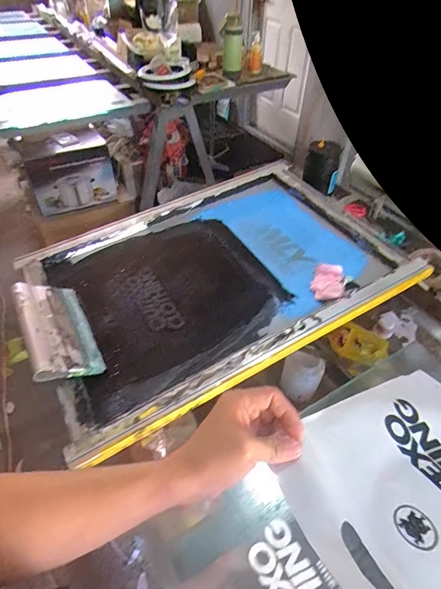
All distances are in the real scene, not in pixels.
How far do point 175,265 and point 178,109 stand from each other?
43.23 inches

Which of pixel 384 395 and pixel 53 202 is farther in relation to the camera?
pixel 53 202

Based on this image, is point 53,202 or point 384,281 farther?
point 53,202

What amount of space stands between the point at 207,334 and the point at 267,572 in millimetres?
376

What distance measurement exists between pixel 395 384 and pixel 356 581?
24.6 centimetres

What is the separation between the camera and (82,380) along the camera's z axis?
62.7cm

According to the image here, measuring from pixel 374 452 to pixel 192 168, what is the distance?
6.717 ft

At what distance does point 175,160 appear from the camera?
207.2 centimetres

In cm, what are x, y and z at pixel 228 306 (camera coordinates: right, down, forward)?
(1.6, 2.4, 74.2)

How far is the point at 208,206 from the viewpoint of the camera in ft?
3.129

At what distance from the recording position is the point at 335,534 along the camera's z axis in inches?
11.17

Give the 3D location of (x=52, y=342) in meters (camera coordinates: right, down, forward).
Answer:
(-0.296, 0.084, 0.630)

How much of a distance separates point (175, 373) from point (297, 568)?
0.333m

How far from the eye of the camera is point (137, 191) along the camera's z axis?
80.96 inches

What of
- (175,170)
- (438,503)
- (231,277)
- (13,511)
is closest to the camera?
(13,511)

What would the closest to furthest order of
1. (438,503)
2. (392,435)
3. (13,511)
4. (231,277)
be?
(13,511) < (438,503) < (392,435) < (231,277)

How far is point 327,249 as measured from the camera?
806 mm

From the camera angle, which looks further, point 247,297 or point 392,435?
point 247,297

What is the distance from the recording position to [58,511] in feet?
1.000

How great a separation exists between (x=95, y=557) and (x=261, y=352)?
1041 mm

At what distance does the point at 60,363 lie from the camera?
60.1 centimetres

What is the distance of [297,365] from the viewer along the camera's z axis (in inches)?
56.55

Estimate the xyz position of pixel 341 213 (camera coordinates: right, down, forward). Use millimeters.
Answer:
(289, -195, 861)
